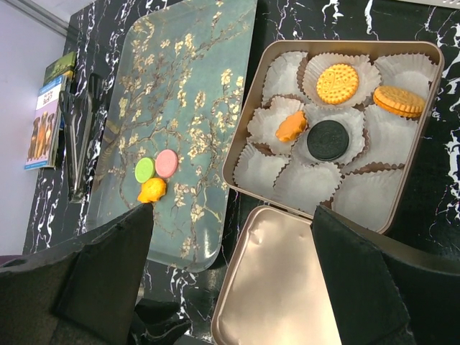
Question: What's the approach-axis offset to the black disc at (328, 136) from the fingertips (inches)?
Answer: 6.2

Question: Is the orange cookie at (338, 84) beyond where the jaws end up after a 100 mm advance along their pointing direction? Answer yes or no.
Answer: Yes

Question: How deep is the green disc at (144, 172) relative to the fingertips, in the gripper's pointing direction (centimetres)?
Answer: 22.4

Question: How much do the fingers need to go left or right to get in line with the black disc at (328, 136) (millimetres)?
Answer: right: 110

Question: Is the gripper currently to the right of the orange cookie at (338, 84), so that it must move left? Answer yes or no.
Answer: No

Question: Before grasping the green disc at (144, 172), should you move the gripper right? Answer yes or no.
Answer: No

